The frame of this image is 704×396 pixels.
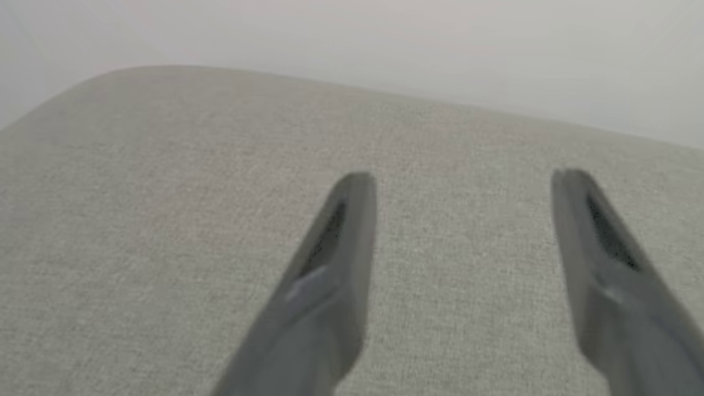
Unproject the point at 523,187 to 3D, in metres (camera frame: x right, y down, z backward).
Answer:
(0.108, -0.006, -0.392)

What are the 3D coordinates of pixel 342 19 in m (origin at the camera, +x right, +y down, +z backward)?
(-0.012, -0.189, -0.651)

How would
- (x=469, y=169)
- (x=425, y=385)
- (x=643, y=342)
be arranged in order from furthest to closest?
(x=469, y=169) > (x=425, y=385) > (x=643, y=342)

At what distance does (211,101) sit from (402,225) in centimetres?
21.0

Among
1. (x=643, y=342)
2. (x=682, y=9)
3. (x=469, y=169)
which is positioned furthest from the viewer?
(x=682, y=9)

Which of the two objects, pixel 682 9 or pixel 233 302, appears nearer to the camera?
pixel 233 302

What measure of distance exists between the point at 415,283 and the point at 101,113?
11.04 inches

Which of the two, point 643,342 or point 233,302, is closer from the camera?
point 643,342

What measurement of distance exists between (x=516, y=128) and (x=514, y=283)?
0.185 metres

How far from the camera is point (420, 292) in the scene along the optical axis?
31.5 centimetres

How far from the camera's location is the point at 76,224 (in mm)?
365

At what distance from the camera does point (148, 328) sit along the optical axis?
301 millimetres

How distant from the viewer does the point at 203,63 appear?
0.715m

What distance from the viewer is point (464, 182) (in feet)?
1.296

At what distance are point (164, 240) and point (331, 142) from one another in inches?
5.20

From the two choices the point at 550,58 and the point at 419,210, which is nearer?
the point at 419,210

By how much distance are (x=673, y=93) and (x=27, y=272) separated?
592 mm

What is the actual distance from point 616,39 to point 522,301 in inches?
16.00

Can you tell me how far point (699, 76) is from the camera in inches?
23.83

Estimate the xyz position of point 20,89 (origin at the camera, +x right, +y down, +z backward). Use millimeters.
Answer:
(-382, -130, -786)

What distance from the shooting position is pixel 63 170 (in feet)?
1.356

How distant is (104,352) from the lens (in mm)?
293

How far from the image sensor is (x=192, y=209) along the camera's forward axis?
14.60 inches
